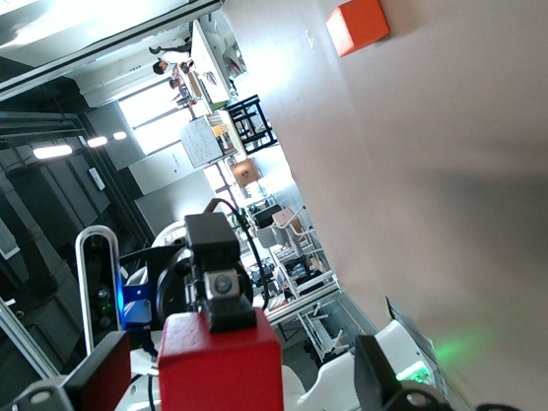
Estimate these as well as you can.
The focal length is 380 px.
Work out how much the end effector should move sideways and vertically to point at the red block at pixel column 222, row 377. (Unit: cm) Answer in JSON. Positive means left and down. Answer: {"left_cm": 1.3, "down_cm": 2.6}
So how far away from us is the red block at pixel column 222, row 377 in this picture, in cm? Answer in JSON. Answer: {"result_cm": 18.4}
